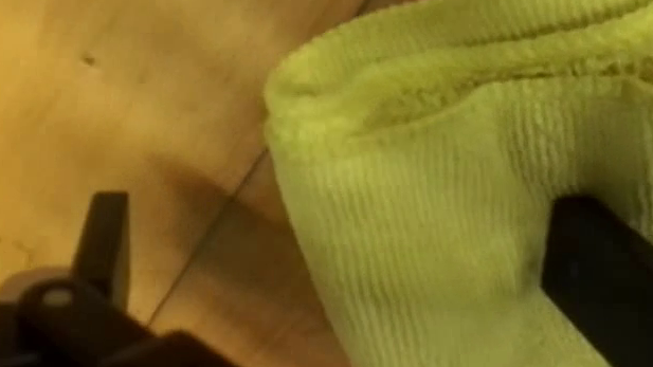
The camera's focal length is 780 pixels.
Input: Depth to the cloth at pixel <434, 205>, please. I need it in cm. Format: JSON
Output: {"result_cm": 15.7}
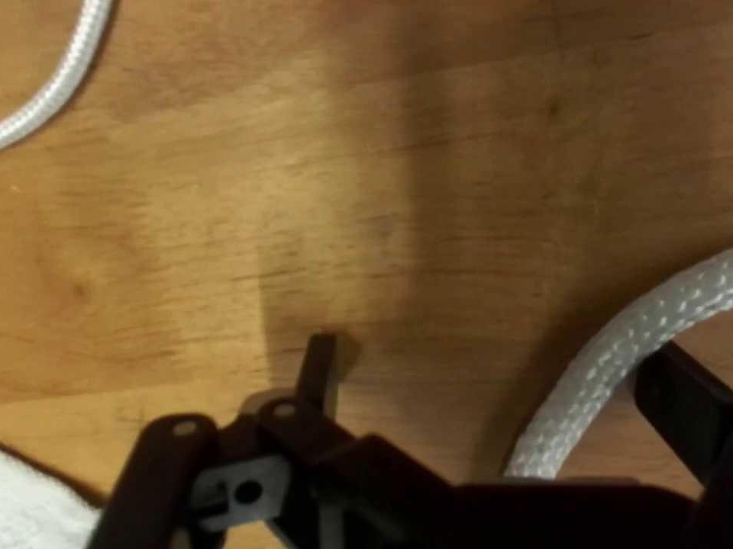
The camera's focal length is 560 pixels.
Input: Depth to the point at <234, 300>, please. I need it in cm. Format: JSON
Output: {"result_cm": 16.6}
